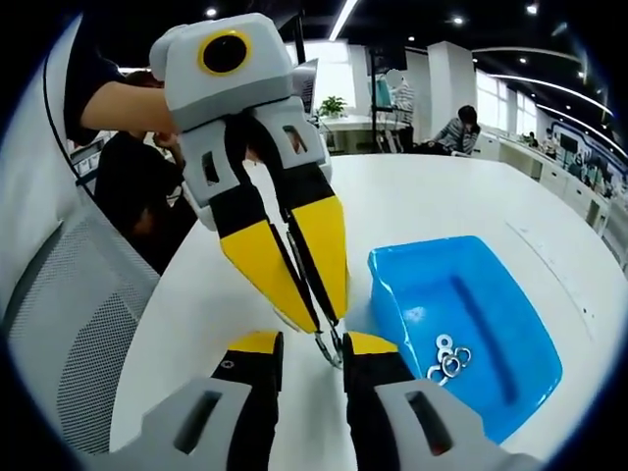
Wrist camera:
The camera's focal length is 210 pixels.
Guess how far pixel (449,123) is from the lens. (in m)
1.580 m
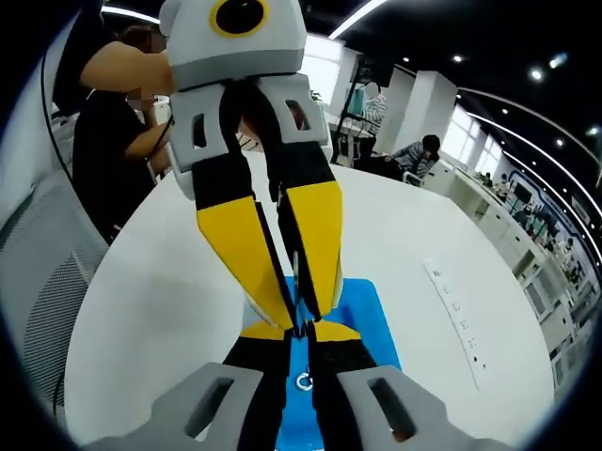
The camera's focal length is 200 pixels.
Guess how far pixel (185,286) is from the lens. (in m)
0.211 m
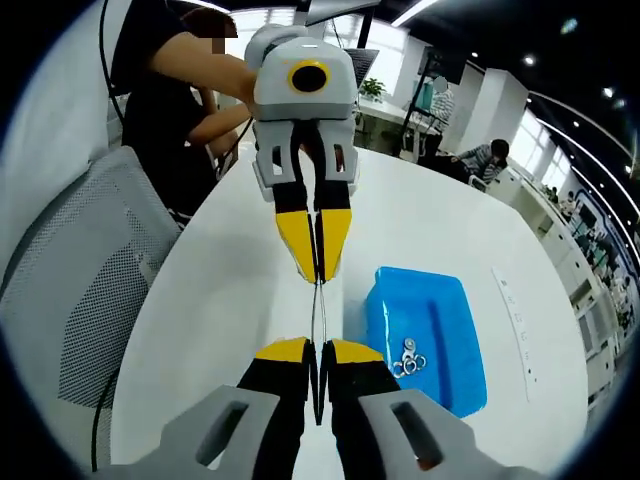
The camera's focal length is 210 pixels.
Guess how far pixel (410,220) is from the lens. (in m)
0.391 m
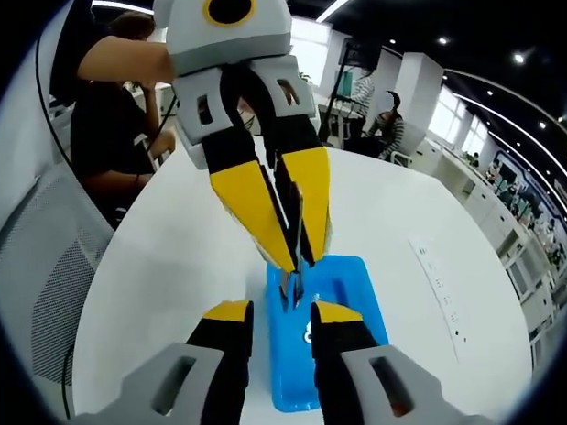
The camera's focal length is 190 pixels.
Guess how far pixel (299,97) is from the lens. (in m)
0.093 m
